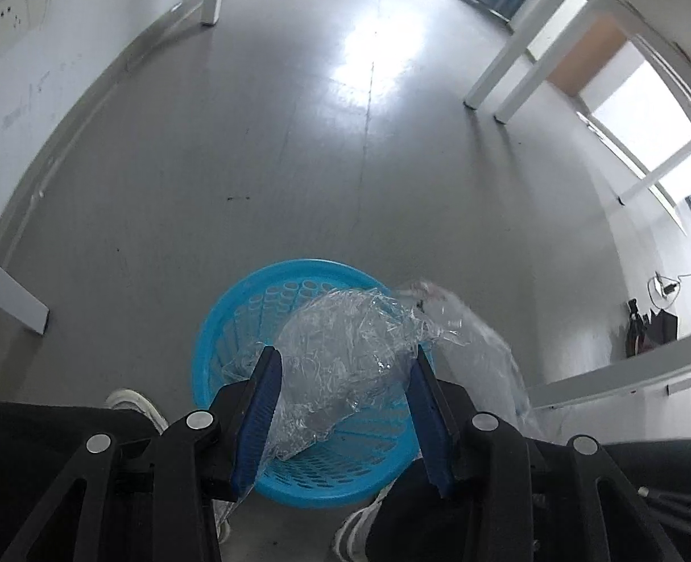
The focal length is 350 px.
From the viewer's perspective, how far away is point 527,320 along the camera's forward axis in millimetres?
808

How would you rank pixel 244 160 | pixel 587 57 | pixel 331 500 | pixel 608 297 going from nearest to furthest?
pixel 331 500 → pixel 244 160 → pixel 608 297 → pixel 587 57

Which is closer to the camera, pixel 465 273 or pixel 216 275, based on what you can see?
pixel 216 275

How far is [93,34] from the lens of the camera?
47.0cm

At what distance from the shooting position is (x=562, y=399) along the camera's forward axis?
56.9cm

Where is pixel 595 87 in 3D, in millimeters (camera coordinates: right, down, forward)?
(1793, -1360, 1732)

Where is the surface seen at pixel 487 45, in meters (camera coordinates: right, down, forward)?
(0.886, -1.448, 1.668)

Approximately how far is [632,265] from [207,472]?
1.80m

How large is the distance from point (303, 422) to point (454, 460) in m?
0.06

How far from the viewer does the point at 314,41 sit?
100.3 centimetres

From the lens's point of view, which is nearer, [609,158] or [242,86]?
[242,86]

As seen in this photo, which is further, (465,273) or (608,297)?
(608,297)

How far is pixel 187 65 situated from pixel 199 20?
0.31 m

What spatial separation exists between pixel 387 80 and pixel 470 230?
1.962ft

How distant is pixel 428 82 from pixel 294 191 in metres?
0.80

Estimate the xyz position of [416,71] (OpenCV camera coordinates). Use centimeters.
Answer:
(27.0, -79.0, 113.3)

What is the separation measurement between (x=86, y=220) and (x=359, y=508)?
72.2cm

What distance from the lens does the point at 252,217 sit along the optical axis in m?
0.66

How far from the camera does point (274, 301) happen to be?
419 millimetres

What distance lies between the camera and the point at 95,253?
51.6 centimetres

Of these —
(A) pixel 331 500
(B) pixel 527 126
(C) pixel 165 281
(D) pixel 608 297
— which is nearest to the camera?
(A) pixel 331 500

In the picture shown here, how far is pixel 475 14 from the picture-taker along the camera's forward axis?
6.571ft

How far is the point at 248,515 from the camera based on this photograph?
1.455 ft
